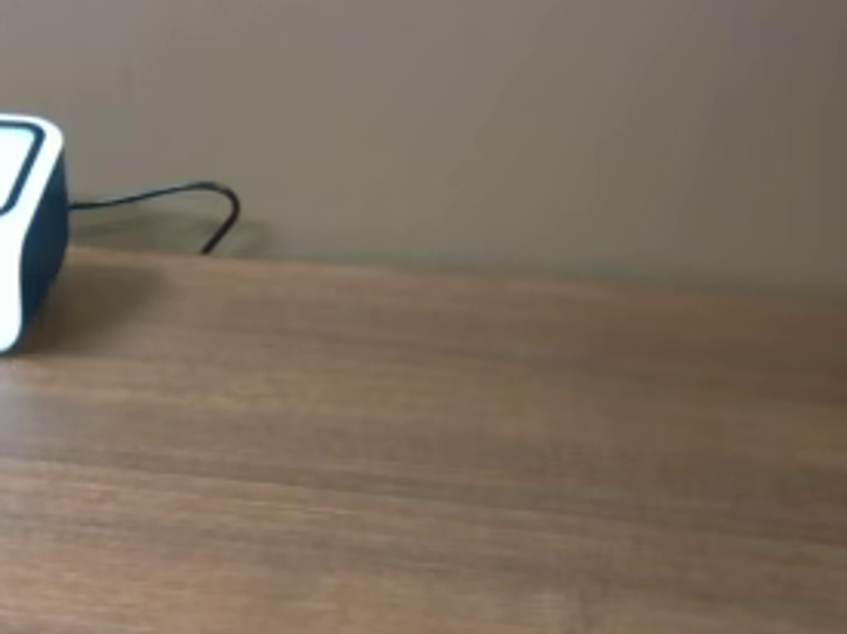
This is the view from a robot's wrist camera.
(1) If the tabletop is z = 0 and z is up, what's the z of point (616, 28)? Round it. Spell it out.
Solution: Fourteen centimetres.
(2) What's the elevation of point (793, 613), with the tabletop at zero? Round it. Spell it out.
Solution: Zero centimetres.
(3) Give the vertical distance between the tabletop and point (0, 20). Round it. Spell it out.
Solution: Thirteen centimetres.
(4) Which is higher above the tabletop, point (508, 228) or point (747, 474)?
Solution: Point (508, 228).
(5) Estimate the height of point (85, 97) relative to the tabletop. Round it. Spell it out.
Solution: Nine centimetres.
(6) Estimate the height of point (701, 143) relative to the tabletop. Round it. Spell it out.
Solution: Eight centimetres.
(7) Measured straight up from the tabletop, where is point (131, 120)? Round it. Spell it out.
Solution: Seven centimetres.
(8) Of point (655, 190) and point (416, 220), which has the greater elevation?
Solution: Point (655, 190).
